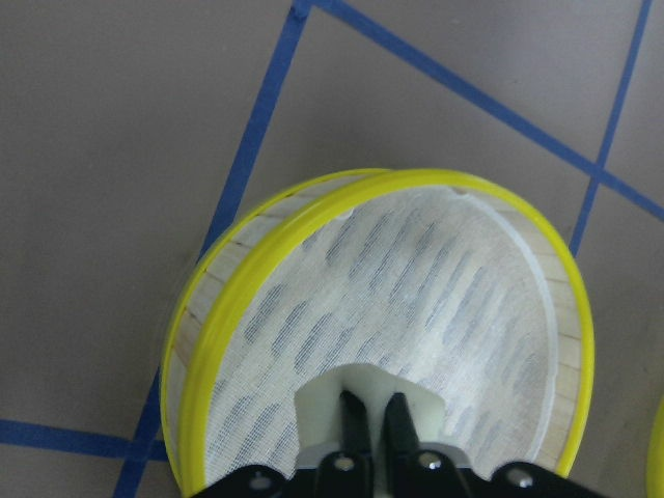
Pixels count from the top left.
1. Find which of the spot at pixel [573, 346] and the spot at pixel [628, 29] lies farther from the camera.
The spot at pixel [628, 29] is the farther one.
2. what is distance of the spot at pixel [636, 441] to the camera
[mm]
Around 402 mm.
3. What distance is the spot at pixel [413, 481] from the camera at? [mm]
I'd say 107 mm.
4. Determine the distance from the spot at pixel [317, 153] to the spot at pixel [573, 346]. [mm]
179 mm or so.
